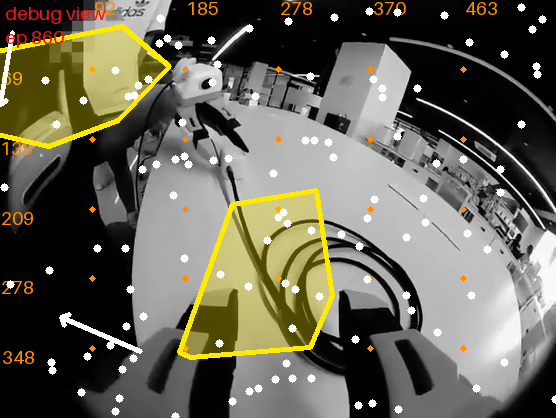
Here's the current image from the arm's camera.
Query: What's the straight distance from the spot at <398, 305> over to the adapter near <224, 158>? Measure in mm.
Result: 286 millimeters.
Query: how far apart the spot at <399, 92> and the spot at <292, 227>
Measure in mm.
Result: 3902 millimeters.
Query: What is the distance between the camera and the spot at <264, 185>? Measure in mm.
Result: 272 millimeters.
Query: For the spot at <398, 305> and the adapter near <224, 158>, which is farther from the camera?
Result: The adapter near <224, 158>.
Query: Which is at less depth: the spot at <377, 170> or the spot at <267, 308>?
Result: The spot at <267, 308>.
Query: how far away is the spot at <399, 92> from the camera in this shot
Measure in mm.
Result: 2503 millimeters.
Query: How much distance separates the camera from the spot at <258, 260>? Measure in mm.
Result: 154 millimeters.
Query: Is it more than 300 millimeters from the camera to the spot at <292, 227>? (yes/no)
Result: No.
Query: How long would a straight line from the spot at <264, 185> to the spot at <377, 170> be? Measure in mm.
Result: 530 millimeters.
